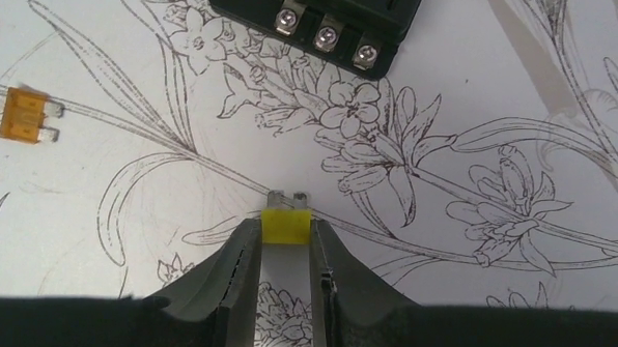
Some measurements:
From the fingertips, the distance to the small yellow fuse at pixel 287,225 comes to 0.6 centimetres.
